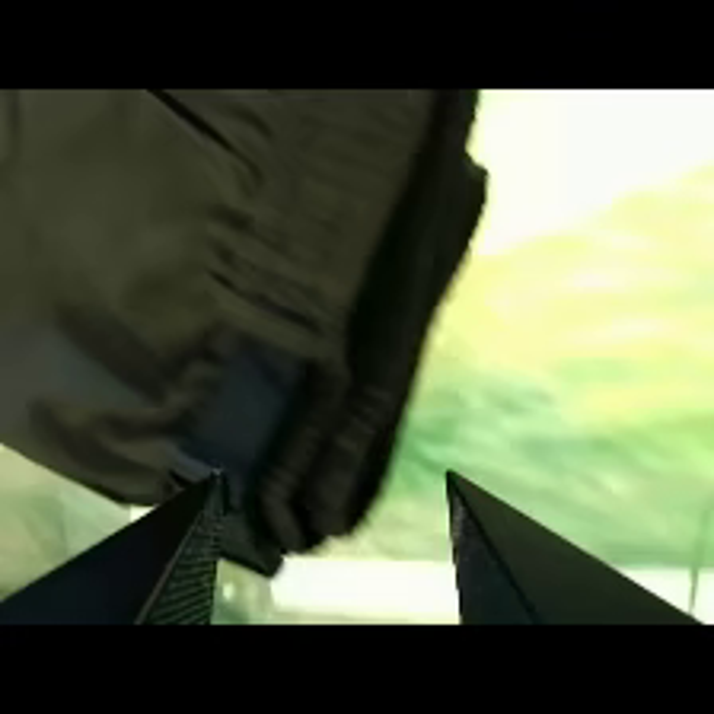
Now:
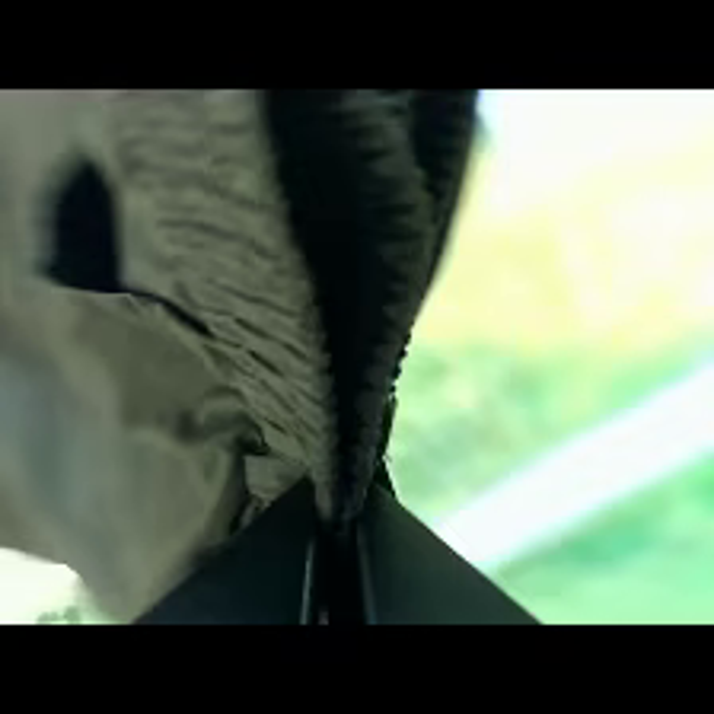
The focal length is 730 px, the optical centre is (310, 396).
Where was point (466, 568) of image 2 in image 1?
on the gripper
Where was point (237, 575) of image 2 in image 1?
on the gripper
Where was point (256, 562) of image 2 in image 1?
on the gripper
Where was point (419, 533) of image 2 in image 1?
on the gripper
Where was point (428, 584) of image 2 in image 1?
on the gripper
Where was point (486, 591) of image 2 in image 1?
on the gripper
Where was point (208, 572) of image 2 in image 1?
on the gripper
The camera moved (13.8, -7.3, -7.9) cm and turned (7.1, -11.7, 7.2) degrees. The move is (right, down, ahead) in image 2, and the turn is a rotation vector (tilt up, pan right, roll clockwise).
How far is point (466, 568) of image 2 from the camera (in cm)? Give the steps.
Match in image 1: it moves with the camera, so can't triangulate
Estimated depth ~ 11.4 cm
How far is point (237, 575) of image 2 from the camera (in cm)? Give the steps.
Match in image 1: it moves with the camera, so can't triangulate
Estimated depth ~ 11.3 cm
